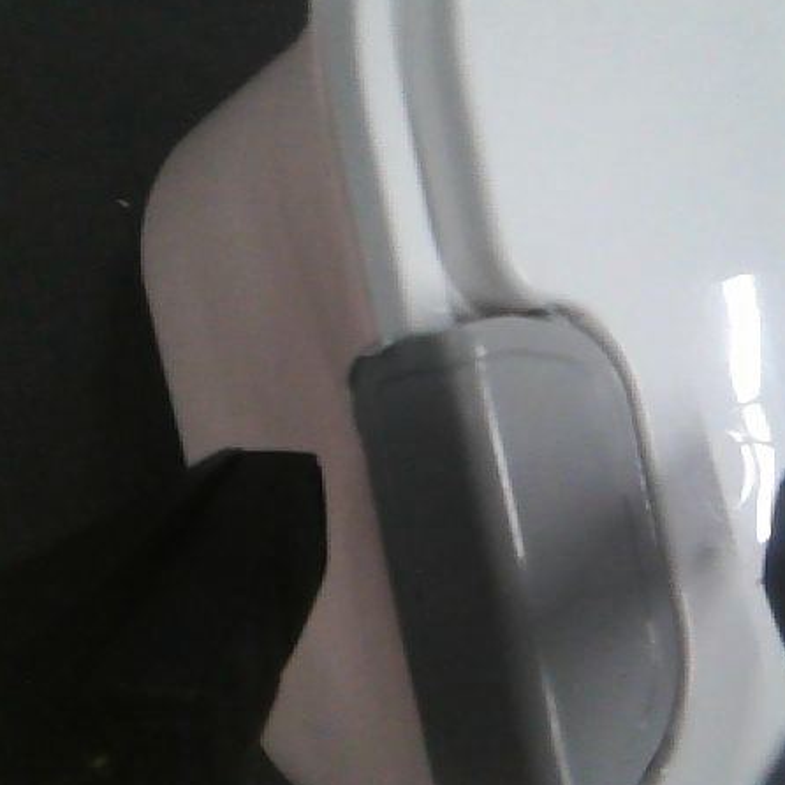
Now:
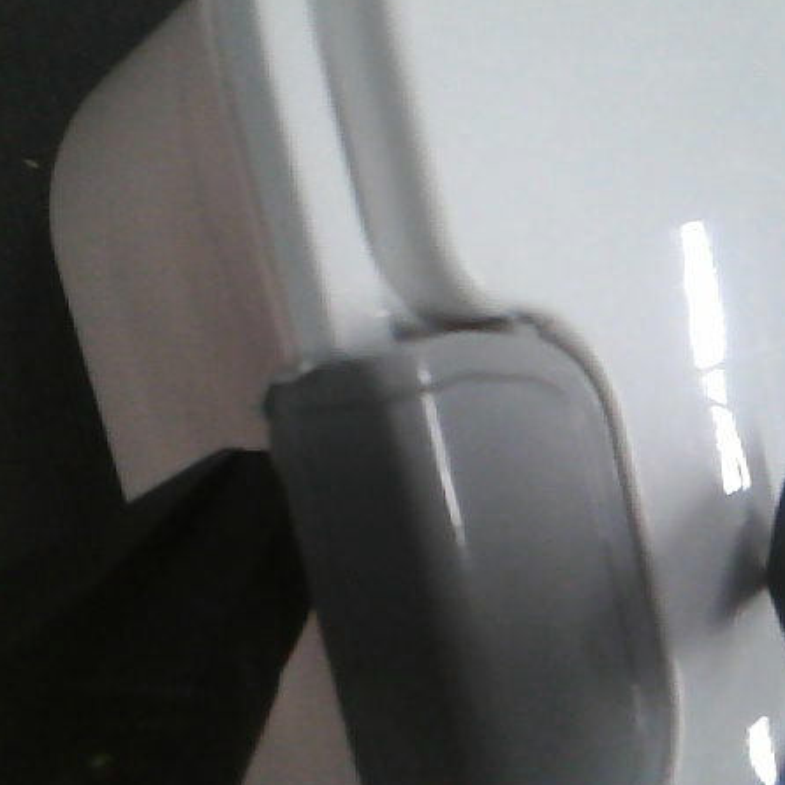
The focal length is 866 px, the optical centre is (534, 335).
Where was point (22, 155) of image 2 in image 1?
[114, 196]
